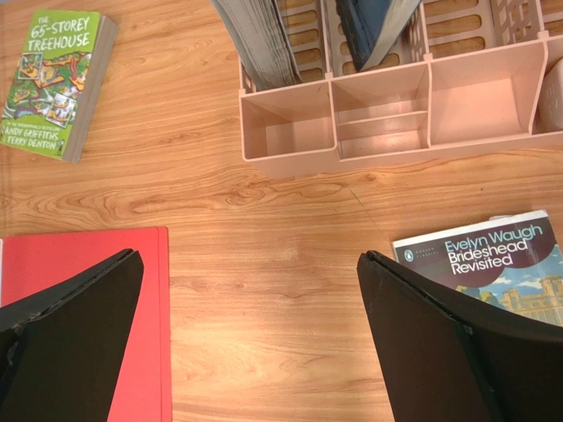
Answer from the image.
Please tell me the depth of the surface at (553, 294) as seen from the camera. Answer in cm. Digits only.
33.5
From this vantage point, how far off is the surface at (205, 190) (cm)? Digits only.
44.1
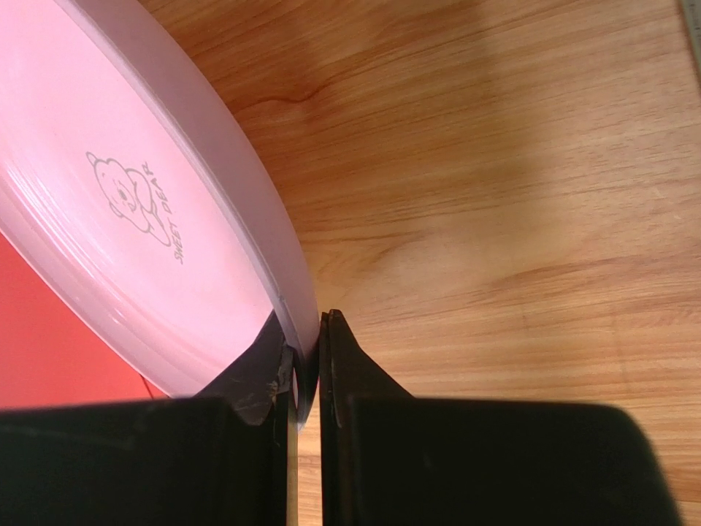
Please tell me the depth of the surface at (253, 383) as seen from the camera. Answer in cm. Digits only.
8.6
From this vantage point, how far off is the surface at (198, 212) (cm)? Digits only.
14.0
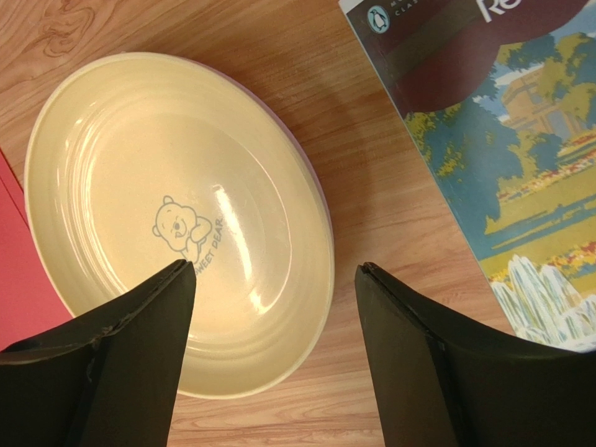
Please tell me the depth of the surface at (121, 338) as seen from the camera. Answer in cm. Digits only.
8.2
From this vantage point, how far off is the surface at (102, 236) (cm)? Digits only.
25.2
